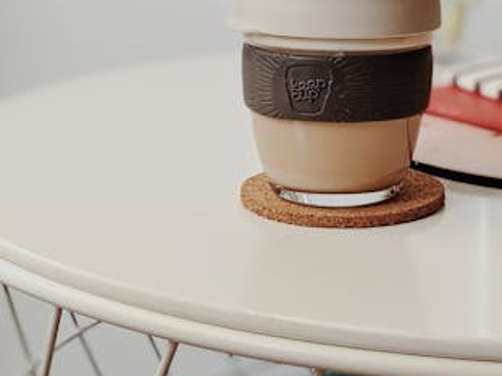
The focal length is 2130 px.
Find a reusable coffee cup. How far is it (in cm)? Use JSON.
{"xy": [336, 70], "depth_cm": 89.7}
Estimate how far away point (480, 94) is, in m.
1.102
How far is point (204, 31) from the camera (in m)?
1.557
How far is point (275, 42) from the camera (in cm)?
90.6
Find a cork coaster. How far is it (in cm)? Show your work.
Location: (378, 215)
Edges: (246, 207), (444, 200)
Size in pixels = √((444 - 246)² + (207 - 200)²) = 198 px
Actual size ≈ 8.6 cm
Depth = focal length × actual size / size in pixels = 2130 × 8.6 / 198 = 92.5 cm
